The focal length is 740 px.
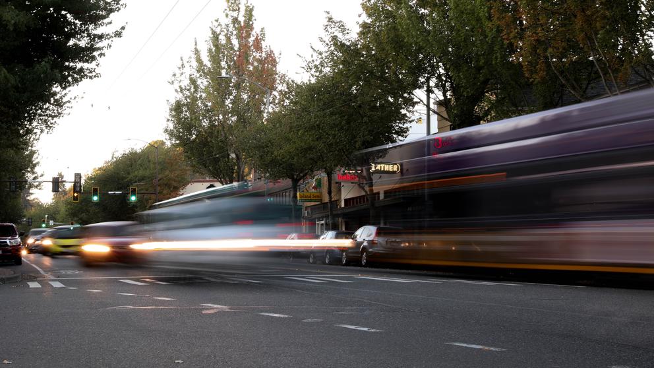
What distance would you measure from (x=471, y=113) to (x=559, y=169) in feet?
53.6

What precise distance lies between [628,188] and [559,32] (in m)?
9.63

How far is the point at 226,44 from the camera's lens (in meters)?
54.6

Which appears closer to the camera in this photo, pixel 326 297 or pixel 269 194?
pixel 326 297

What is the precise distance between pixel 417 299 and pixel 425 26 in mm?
19102

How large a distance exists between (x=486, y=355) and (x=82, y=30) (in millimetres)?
20663

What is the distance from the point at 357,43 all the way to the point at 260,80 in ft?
70.8

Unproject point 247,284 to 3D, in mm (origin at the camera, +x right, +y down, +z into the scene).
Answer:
(-1752, 2217, 16406)

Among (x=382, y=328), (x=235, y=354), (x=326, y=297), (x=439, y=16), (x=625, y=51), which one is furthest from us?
(x=439, y=16)

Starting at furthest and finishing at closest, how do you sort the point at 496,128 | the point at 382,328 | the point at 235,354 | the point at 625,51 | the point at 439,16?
1. the point at 439,16
2. the point at 625,51
3. the point at 496,128
4. the point at 382,328
5. the point at 235,354

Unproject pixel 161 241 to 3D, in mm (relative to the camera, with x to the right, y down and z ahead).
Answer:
(-4557, 1574, 20531)

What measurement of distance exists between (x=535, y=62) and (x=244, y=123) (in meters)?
32.9

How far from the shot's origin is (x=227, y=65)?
5444 centimetres

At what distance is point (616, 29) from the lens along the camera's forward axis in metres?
21.2

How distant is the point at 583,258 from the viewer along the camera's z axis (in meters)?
14.5

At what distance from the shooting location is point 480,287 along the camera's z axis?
51.3 ft

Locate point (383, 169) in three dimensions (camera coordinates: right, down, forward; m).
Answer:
(1.53, -0.39, 20.25)

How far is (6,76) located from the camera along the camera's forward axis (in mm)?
20875

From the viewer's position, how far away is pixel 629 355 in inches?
284

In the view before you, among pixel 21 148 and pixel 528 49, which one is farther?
pixel 21 148

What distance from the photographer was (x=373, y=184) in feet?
69.1

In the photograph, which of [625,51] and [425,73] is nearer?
[625,51]

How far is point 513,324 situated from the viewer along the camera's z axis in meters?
9.59
